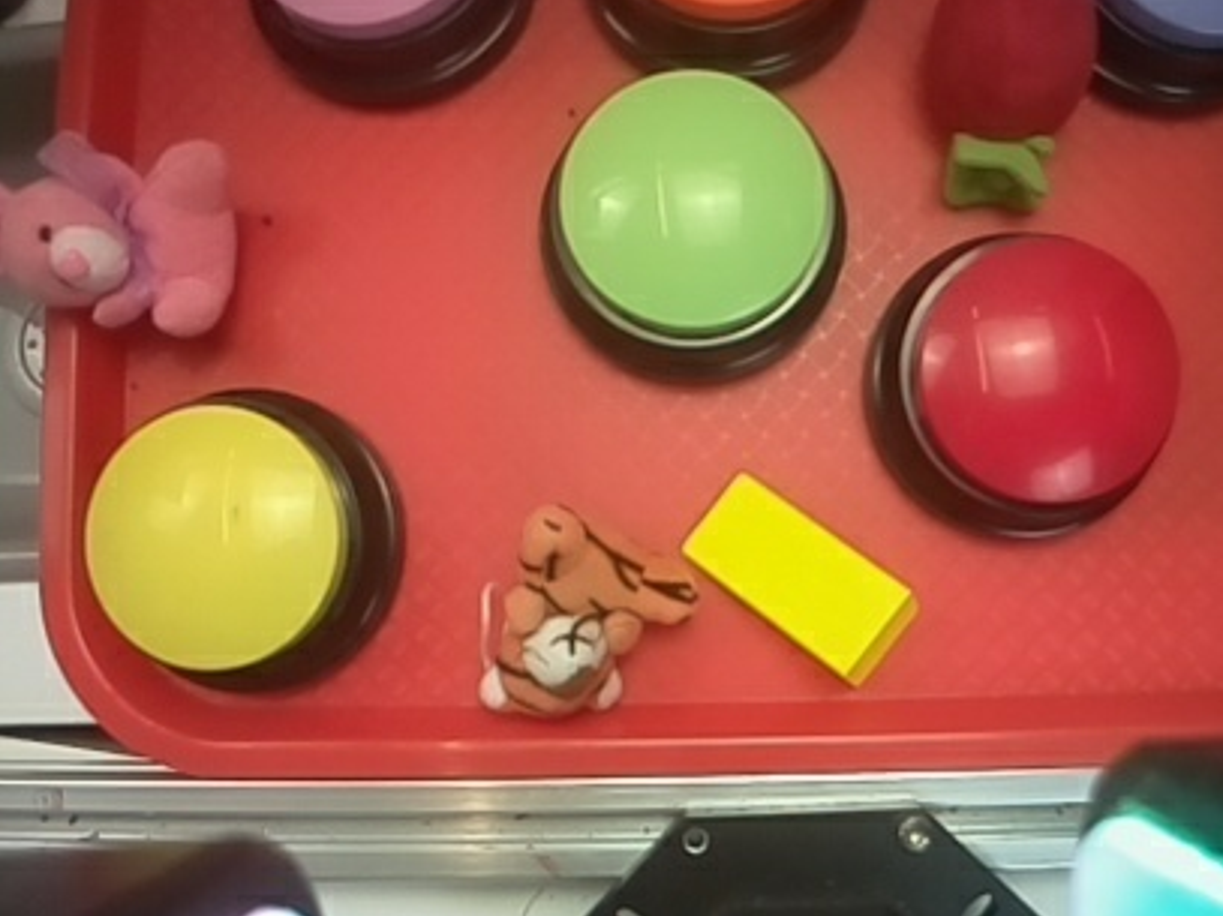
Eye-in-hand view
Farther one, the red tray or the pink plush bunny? the red tray
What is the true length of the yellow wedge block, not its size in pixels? 6.4 centimeters
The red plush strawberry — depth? 25.4 centimeters
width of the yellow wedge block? 3.1 centimeters
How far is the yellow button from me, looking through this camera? 25.2 centimeters
